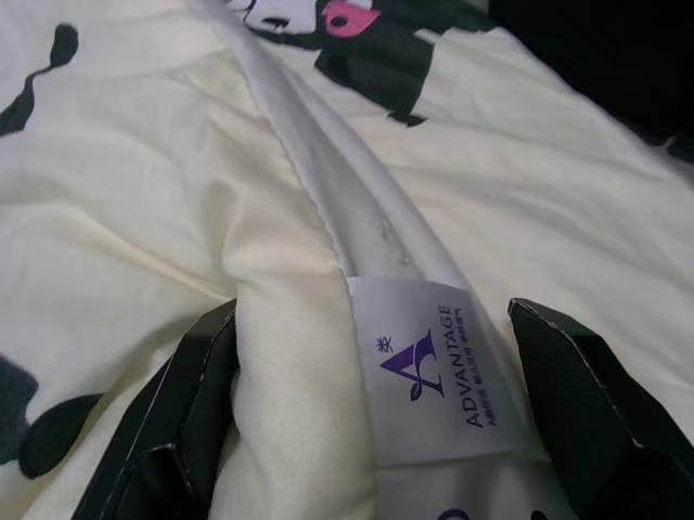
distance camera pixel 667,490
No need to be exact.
Close to 0.07 m.
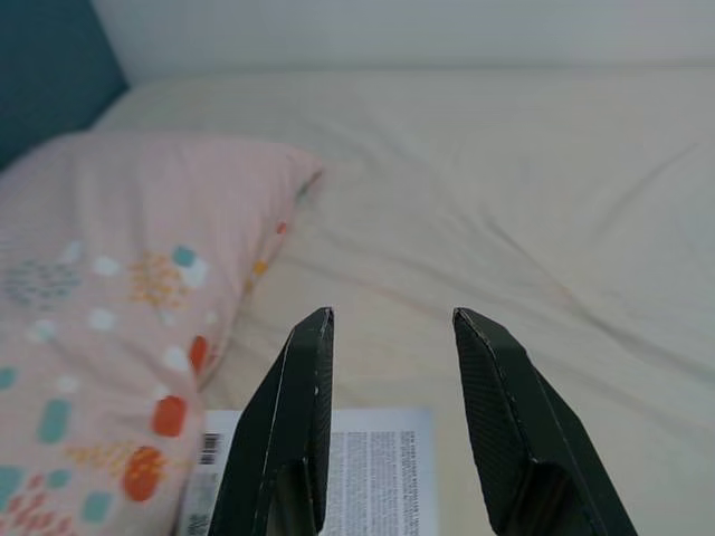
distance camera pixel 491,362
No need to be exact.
Close to 0.08 m.
